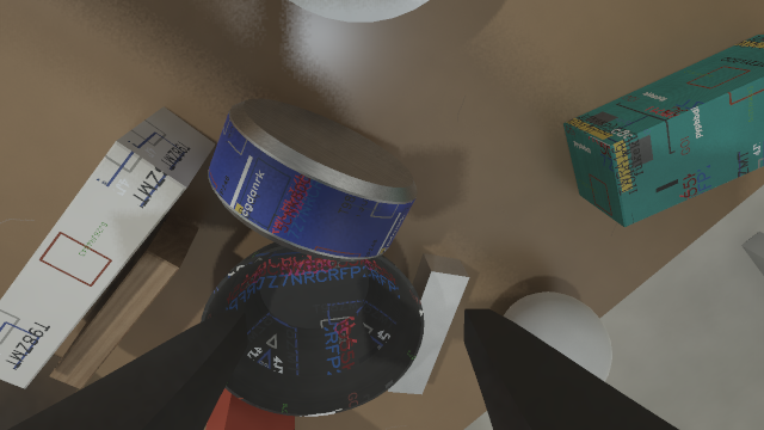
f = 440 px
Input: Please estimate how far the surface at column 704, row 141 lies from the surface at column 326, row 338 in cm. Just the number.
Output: 22.8
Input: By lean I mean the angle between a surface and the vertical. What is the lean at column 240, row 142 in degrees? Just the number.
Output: 37
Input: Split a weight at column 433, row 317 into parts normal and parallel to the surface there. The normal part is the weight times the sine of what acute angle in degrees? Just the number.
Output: 90
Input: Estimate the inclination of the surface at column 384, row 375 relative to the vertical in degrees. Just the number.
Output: 16
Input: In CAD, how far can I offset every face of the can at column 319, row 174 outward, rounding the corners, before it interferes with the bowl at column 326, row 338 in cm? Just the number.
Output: 0.4
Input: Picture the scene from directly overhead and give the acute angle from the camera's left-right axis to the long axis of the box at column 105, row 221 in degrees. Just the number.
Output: 47
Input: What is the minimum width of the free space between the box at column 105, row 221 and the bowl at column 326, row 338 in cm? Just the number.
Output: 3.6
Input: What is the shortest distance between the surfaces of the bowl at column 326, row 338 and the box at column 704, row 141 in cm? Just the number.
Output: 11.1
